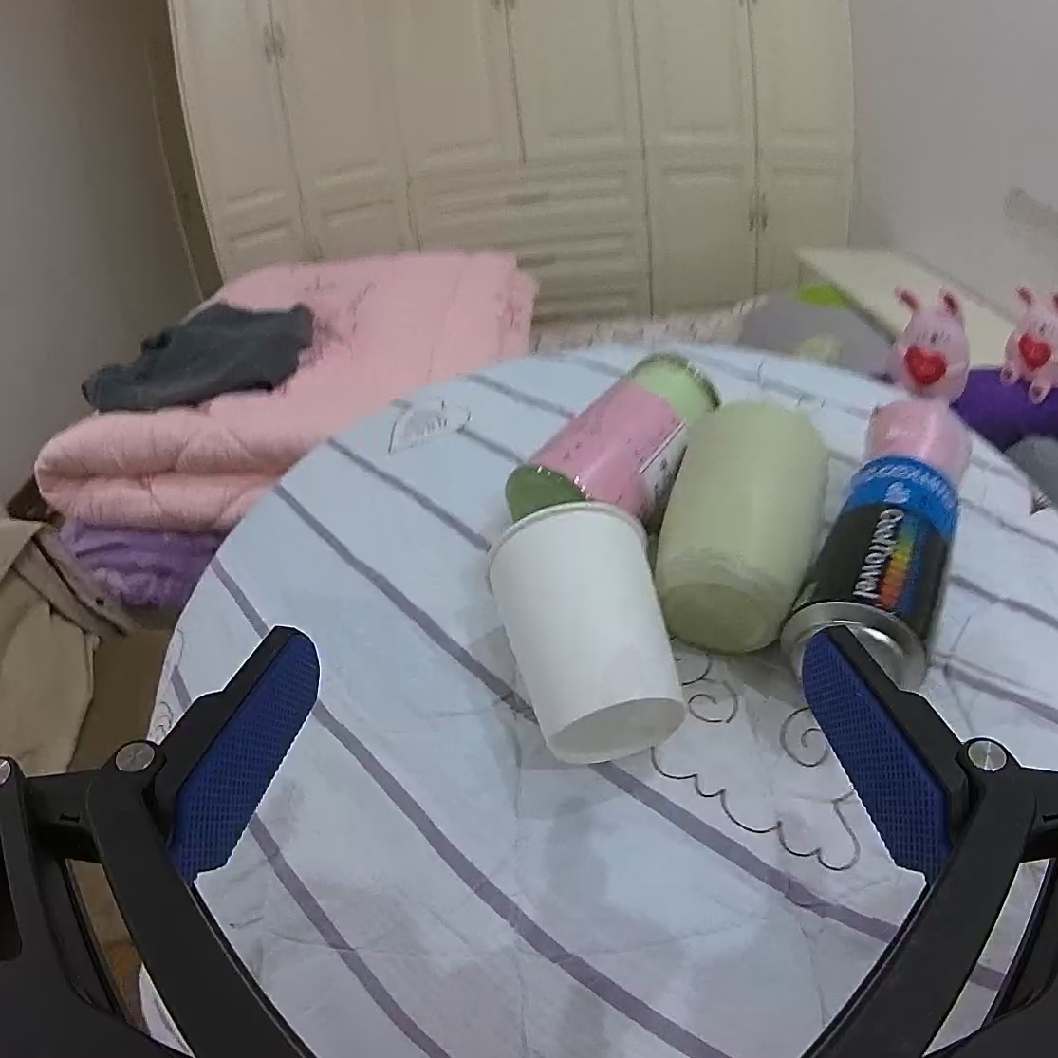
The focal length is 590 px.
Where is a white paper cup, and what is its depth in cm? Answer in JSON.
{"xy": [571, 584], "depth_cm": 21.4}
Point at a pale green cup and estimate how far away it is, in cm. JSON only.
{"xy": [740, 529], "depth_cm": 22.8}
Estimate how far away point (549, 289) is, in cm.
198.4
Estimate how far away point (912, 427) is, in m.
0.273
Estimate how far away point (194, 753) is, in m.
0.064
